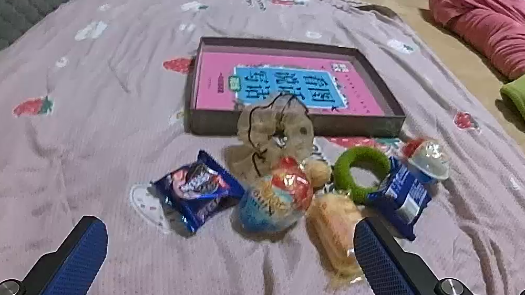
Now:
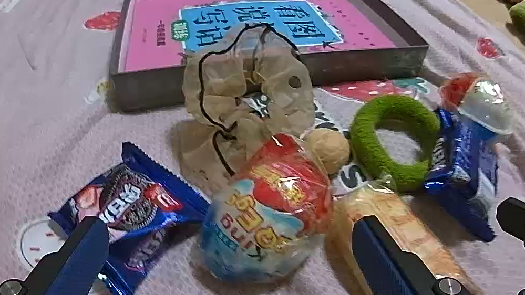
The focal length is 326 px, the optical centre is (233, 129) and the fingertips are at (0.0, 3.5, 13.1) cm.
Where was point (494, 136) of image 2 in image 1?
[431, 179]
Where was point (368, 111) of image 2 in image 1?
[348, 154]
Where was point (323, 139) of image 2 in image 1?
[315, 165]
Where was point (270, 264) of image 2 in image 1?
[274, 218]
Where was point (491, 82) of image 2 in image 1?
[438, 144]
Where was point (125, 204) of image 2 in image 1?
[200, 182]
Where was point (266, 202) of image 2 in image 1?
[277, 185]
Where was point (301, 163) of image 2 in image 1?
[298, 172]
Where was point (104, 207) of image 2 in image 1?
[188, 181]
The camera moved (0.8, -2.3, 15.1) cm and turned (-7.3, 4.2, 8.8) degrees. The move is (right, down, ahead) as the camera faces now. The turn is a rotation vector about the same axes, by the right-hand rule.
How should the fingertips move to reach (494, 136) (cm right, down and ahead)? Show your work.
Match in image 1: (431, 179)
Lens distortion: too large to triangulate
Estimated depth ≈ 18.7 cm
Right of the camera ≈ 19.7 cm
Down from the camera ≈ 0.5 cm
From the fingertips = (right, down, depth) − fingertips = (19.7, 0.5, 18.7) − (0.0, 3.5, 13.1) = (19.7, -3.0, 5.6) cm
Is that point where the fingertips would close? no
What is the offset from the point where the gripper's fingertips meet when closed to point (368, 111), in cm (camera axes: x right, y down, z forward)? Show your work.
Match in image 1: (348, 154)
Lens distortion: small
With the camera's turn undone = (348, 154) rotated by (7.3, -4.2, -8.8) degrees = (321, 97)
Shift in x = 321 − 368 = -47 px
Pixels from centre = 321 − 233 = 88 px
Depth = (focal length × move right − pixels from centre × move ahead) / shift = (326 × 0.8 − 88 × 15.1) / (-47) = (260.8 − 1328.8) / (-47) = -1068 / (-47) = 22.7 cm
Right of the camera ≈ 10.1 cm
Down from the camera ≈ -1.4 cm
From the fingertips = (right, down, depth) − fingertips = (10.1, -1.4, 22.7) − (0.0, 3.5, 13.1) = (10.1, -4.9, 9.6) cm
Is that point where the fingertips would close? no
